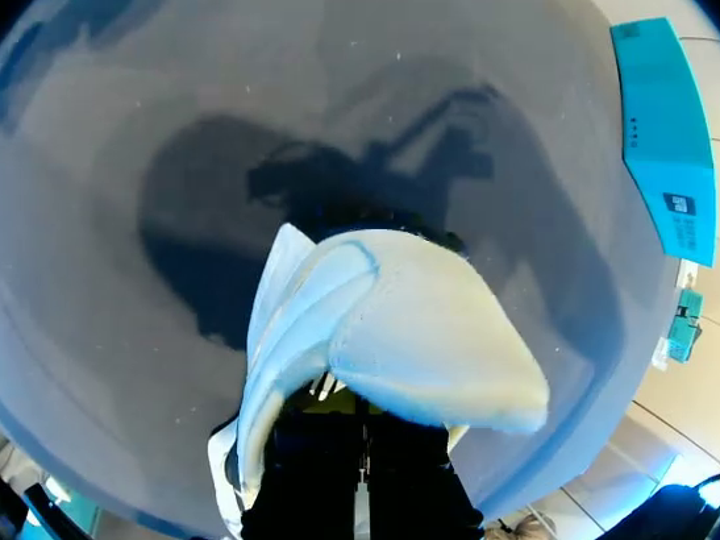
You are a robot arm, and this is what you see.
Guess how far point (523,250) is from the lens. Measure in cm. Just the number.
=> 18
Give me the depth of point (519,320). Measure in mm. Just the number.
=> 195
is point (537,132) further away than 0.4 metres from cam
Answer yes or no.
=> no
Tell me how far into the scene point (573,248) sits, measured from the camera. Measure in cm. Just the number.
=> 20
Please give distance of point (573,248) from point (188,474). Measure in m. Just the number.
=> 0.39
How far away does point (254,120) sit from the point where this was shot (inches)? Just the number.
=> 5
